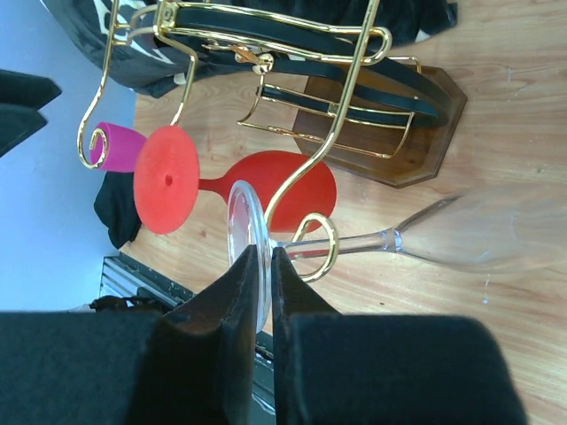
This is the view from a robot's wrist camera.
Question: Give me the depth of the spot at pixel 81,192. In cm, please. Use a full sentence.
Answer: The camera is separated from the spot at pixel 81,192 by 85.0 cm.

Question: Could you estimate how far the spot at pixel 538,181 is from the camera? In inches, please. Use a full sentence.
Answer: The distance between the lens and the spot at pixel 538,181 is 12.5 in.

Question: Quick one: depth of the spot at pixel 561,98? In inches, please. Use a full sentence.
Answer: The camera is separated from the spot at pixel 561,98 by 12.2 in.

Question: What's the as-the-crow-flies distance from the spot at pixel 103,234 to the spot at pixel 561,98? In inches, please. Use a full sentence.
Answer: Measured point to point, the spot at pixel 103,234 and the spot at pixel 561,98 are 37.7 in apart.

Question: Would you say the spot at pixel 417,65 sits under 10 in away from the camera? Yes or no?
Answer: No.

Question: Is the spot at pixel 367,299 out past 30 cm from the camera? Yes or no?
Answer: Yes.

